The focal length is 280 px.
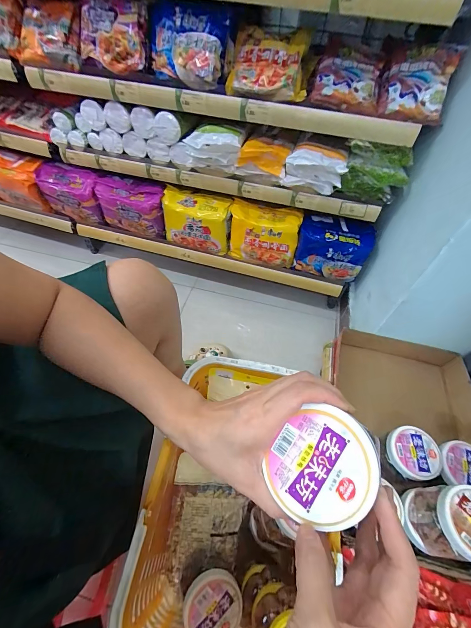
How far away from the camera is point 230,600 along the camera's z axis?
426 millimetres

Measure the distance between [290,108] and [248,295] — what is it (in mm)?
552

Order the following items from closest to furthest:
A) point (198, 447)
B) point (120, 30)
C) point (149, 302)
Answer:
point (198, 447)
point (149, 302)
point (120, 30)

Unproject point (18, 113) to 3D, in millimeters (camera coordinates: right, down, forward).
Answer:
(-601, -557, 776)

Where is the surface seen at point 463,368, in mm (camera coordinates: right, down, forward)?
(520, 124, 638)

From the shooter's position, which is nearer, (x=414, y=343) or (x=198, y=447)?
(x=198, y=447)

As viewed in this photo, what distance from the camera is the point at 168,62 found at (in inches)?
22.17

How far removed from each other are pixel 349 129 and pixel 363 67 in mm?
128

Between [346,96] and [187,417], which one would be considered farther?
[346,96]

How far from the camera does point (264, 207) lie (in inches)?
31.30

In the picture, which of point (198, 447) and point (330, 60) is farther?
point (330, 60)

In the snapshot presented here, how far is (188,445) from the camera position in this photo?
0.250 meters

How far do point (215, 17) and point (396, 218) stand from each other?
1.825 ft

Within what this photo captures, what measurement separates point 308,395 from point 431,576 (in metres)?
0.503

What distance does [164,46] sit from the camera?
56.4cm

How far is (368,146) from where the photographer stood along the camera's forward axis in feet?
1.993

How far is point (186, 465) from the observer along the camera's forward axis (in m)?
0.533

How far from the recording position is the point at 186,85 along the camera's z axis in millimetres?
585

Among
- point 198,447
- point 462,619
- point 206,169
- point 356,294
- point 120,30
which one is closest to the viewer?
point 198,447

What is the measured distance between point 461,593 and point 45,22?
1.309 meters

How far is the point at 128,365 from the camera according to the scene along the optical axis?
0.905 feet

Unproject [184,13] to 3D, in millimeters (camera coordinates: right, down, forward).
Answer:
(-95, -559, 520)

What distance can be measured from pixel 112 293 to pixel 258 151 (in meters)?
0.508
